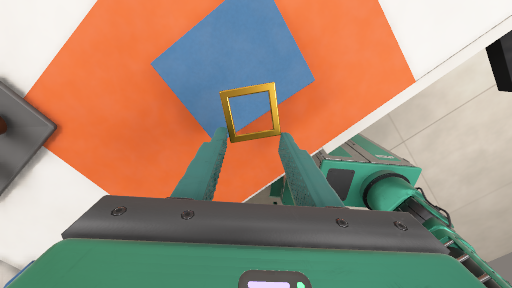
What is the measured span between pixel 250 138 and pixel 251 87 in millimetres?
53

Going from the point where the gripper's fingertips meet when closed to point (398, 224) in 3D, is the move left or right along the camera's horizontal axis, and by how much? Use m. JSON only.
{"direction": "right", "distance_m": 0.059}

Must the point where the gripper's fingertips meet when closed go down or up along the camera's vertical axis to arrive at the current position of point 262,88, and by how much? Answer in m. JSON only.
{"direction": "up", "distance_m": 0.050}

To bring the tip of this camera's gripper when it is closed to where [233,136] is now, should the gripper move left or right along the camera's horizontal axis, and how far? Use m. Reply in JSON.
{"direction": "left", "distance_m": 0.021}

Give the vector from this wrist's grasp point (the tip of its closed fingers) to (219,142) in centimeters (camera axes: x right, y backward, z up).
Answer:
(-2.9, 4.6, -0.3)

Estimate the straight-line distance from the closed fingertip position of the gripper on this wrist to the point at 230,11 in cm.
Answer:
21.8

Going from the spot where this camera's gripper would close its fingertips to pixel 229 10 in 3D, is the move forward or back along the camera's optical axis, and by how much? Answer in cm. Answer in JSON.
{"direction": "forward", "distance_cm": 8.0}

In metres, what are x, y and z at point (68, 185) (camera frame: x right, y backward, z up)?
(-0.562, -0.564, -0.124)

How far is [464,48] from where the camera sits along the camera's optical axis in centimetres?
43.4

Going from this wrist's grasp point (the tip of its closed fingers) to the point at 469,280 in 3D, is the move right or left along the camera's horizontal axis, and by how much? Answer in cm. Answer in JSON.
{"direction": "right", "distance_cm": 6.6}

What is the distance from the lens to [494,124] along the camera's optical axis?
4.879ft

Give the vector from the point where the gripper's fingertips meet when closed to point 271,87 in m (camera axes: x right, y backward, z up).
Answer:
(0.018, 0.023, 0.051)

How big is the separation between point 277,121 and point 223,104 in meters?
0.06

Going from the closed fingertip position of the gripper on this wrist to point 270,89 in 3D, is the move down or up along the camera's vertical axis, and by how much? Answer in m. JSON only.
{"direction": "up", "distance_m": 0.049}

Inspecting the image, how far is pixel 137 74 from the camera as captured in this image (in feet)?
1.45

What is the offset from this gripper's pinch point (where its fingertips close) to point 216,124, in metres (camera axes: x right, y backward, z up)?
(-0.072, -0.148, 0.032)

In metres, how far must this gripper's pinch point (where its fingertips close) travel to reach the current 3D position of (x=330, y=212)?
0.14

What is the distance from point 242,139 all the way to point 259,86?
0.06 meters

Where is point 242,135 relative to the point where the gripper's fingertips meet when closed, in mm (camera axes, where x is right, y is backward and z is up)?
(-12, 6, 5)

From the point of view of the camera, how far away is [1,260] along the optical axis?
67.9 cm
